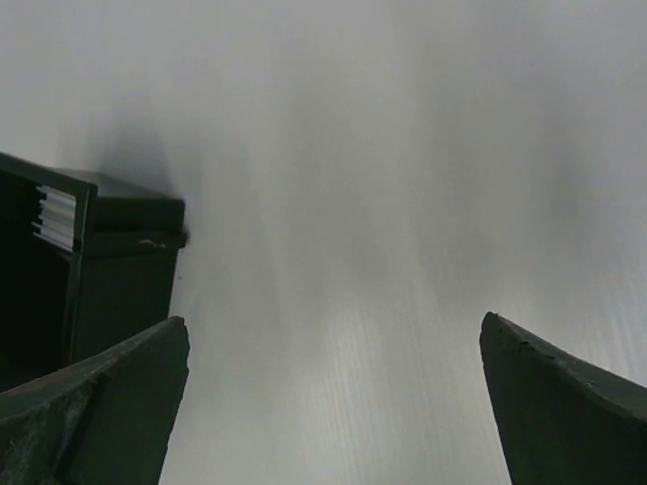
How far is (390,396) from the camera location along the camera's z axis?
261 mm

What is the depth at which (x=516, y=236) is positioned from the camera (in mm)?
224

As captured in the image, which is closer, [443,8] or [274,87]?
[443,8]

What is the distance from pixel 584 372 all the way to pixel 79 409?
97 millimetres

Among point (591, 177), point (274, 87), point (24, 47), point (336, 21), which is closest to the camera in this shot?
point (591, 177)

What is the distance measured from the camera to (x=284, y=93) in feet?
0.948

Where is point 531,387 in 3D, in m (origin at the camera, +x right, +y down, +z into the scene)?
(0.048, 0.033, 0.107)

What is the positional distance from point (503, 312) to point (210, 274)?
0.614 ft

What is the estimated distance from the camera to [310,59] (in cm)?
27.9

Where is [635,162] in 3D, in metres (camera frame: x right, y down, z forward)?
(0.131, -0.034, 0.198)

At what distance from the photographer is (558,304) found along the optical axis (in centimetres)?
21.5

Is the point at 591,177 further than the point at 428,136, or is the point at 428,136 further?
the point at 428,136

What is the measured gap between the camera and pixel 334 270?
276 mm

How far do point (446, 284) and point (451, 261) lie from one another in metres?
0.012

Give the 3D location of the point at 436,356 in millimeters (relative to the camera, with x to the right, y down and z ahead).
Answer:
(58, 59, 247)

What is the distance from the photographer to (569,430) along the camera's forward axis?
0.090 m

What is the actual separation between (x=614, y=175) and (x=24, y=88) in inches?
17.76

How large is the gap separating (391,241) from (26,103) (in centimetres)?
35.3

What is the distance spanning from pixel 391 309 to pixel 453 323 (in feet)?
0.113

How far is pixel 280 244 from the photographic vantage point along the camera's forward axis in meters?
0.295

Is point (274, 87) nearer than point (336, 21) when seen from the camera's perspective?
No

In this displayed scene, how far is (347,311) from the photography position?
0.894 ft

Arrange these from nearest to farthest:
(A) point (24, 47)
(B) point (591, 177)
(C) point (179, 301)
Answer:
(B) point (591, 177) < (C) point (179, 301) < (A) point (24, 47)
